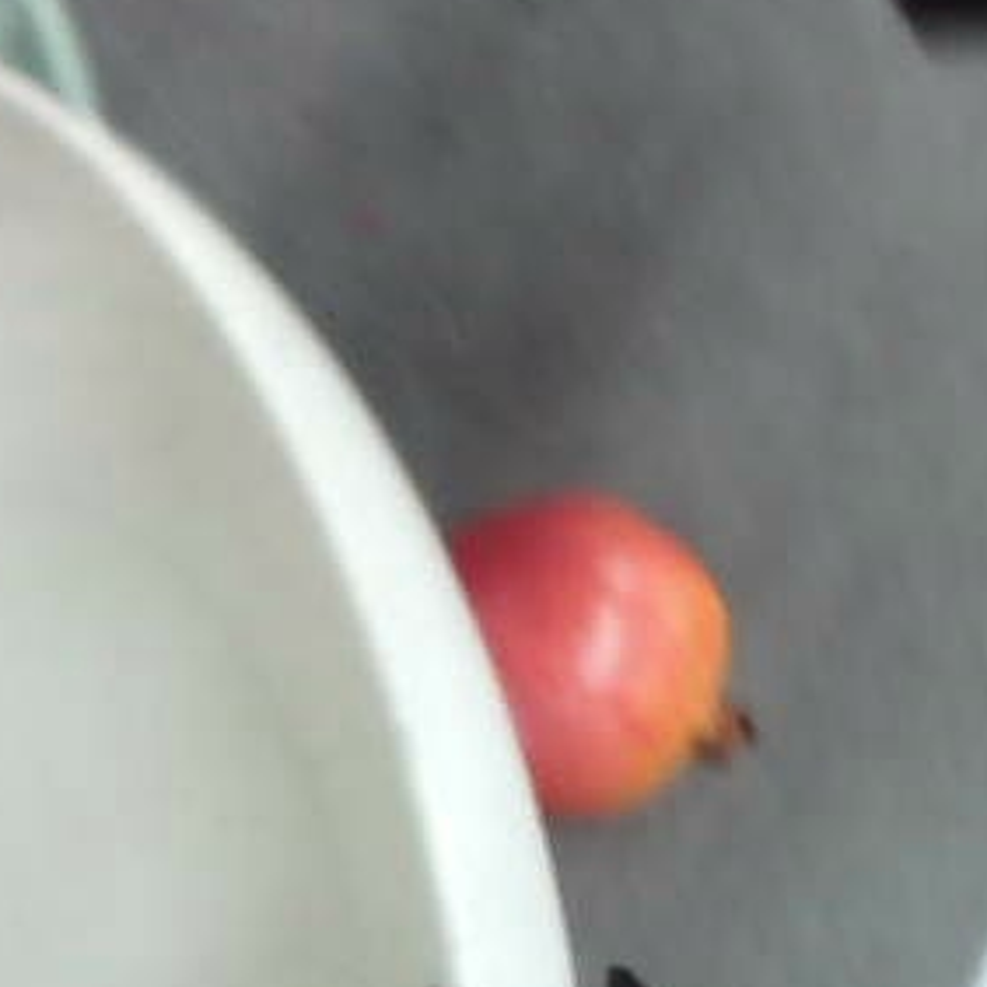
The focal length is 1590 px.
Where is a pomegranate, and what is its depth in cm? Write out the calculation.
Location: (603, 621)
Edges: (558, 496), (663, 785)
Apparent size = sqrt((663 - 558)**2 + (785 - 496)**2) = 307 px
True size ~ 7.5 cm
Distance from the camera = focal length * true size / apparent size = 1590 * 7.5 / 307 = 38.8 cm
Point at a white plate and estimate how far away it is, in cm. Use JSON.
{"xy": [5, 803], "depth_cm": 17.6}
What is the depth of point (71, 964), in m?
0.17
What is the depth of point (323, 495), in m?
0.09
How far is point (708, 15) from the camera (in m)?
0.49
